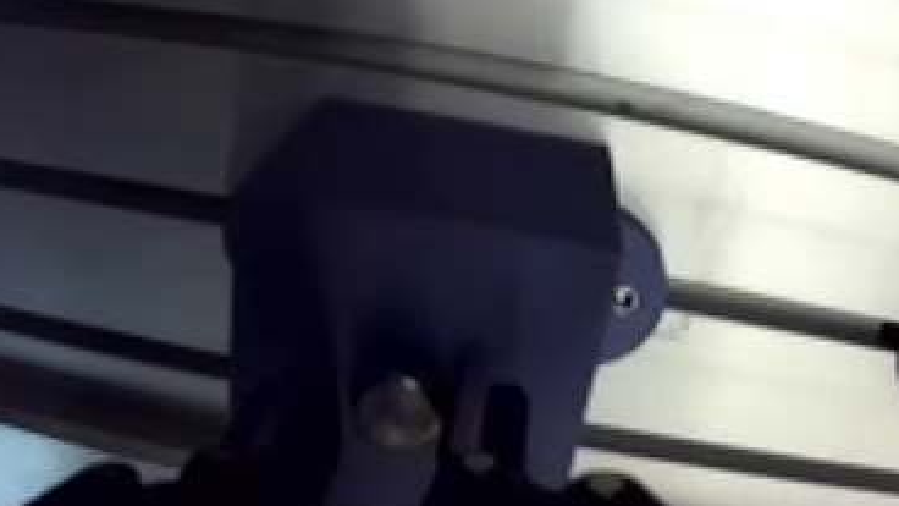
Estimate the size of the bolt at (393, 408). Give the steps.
Real size ≈ 1.6 cm
Edge pixels: (376, 383), (420, 448)
Apparent size = sqrt((420 - 376)^2 + (448 - 383)^2) = 78 px
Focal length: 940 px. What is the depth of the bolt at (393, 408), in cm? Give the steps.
Distance from the camera = focal length * real size / apparent size = 940 * 1.6 / 78 = 19.3 cm
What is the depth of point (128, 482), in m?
0.126
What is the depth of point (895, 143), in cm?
23.4
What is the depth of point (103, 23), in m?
0.225
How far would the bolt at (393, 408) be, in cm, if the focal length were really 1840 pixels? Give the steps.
Distance from the camera = focal length * real size / apparent size = 1840 * 1.6 / 78 = 37.7 cm
